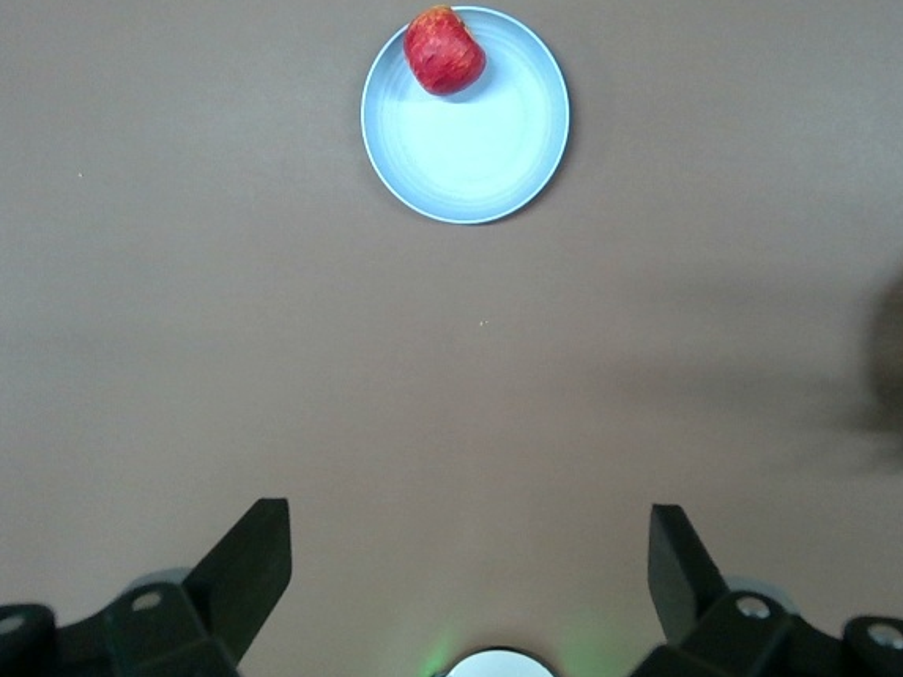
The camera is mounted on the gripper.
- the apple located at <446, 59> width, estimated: 0.058 m
